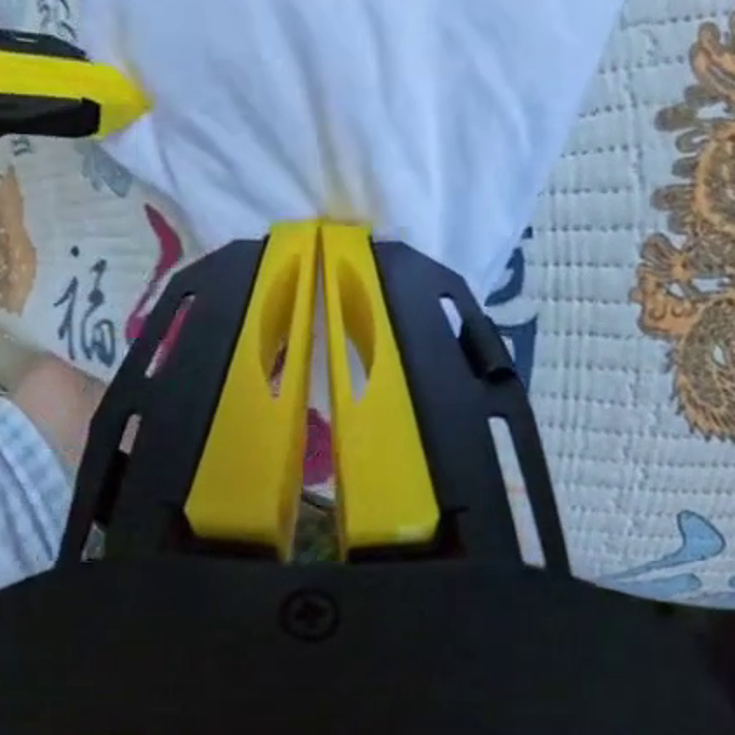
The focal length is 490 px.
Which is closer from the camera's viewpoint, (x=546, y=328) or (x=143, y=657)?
(x=143, y=657)

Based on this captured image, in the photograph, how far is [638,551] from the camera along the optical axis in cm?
18.6

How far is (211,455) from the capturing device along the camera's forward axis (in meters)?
0.071

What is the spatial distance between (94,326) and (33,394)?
0.105 metres

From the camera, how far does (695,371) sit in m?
0.145

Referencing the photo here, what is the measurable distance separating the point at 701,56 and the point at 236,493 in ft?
0.514

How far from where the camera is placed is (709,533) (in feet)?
0.546

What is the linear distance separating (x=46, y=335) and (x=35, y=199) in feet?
0.413

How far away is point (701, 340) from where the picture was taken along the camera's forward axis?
0.140 m

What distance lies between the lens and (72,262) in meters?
0.318

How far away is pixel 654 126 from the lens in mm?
120

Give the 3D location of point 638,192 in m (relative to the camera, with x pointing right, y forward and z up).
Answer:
(0.084, 0.131, 0.048)

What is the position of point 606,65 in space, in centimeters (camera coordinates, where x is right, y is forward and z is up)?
(7.5, 11.8, 8.4)

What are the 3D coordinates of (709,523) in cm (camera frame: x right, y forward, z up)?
(13.0, 16.5, -6.7)

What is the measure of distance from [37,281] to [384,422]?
419 millimetres

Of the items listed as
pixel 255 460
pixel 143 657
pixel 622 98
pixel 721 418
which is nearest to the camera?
pixel 143 657

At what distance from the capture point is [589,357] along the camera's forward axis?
0.532ft

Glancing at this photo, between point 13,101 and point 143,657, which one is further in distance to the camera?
point 13,101

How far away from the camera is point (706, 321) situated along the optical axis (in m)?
0.137

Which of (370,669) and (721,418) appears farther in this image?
(721,418)

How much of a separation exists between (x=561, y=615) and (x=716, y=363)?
12.7 cm

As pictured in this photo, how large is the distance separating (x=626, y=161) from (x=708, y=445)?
0.101 metres

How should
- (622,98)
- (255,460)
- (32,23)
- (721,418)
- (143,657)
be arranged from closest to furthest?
(143,657) < (255,460) < (622,98) < (721,418) < (32,23)
